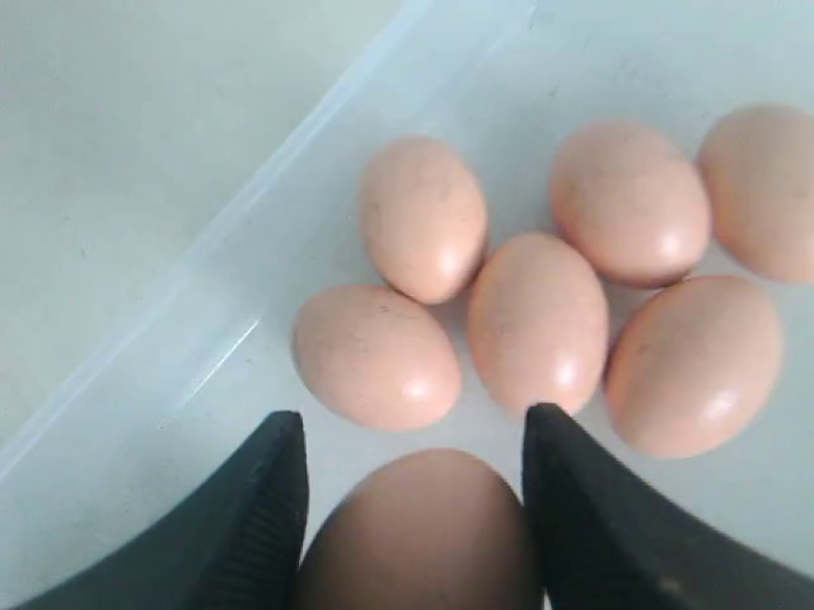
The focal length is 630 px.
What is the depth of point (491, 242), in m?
0.232
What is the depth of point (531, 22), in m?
0.248
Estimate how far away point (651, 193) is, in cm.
18.2
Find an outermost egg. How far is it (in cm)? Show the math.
Position in the image: (763, 191)
Edge pixels: (756, 106), (756, 272)
Size in the image = 272 − 106 = 166 px
Actual size ≈ 5.1 cm
Distance from the camera = focal length × actual size ÷ size in the image = 630 × 5.1 ÷ 166 = 19.4 cm
